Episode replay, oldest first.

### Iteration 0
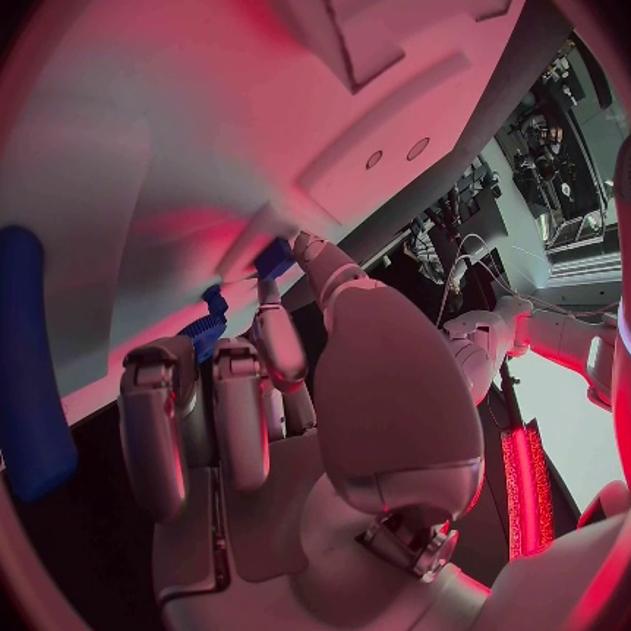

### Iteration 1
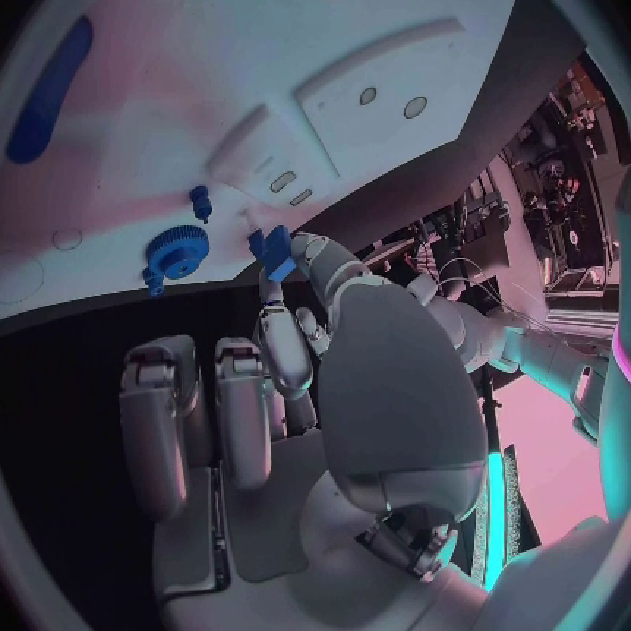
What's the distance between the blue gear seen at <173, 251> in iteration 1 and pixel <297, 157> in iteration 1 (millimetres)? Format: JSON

{"result_mm": 123}

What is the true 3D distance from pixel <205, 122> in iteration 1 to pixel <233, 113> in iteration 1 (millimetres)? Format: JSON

{"result_mm": 16}

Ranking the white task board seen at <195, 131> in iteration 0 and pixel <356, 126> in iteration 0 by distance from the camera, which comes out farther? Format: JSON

{"result": "pixel <356, 126> in iteration 0"}

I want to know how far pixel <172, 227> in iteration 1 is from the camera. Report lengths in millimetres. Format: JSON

{"result_mm": 134}

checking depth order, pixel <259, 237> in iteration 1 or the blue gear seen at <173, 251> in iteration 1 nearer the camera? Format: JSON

{"result": "blue gear seen at <173, 251> in iteration 1"}

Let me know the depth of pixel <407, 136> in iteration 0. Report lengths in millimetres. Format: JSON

{"result_mm": 95}

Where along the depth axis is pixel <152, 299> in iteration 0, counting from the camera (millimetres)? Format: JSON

{"result_mm": 85}

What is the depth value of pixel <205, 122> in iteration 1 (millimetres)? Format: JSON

{"result_mm": 77}

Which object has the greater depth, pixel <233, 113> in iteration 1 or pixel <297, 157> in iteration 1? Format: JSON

{"result": "pixel <297, 157> in iteration 1"}

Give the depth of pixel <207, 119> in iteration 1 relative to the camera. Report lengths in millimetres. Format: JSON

{"result_mm": 76}

